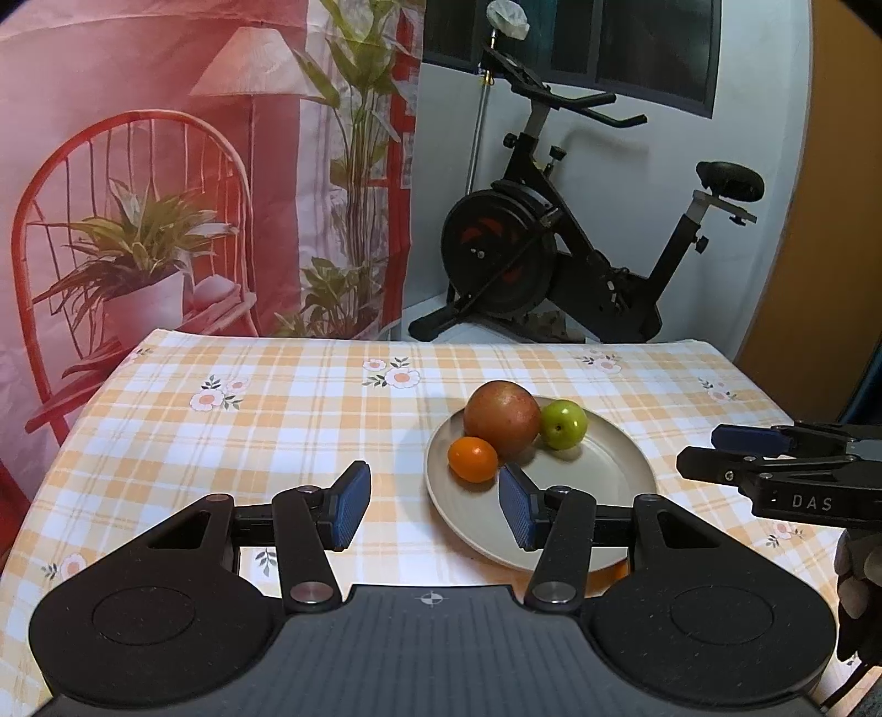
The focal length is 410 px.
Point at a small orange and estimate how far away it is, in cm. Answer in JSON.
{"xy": [473, 458], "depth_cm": 31.5}
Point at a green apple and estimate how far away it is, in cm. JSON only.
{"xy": [564, 423], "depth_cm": 34.5}
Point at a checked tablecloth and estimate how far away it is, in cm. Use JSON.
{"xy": [248, 419], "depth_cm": 37.0}
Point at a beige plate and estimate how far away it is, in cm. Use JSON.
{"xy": [618, 469], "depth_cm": 34.2}
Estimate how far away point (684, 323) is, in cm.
130.4
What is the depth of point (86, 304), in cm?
39.9
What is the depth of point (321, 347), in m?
0.492
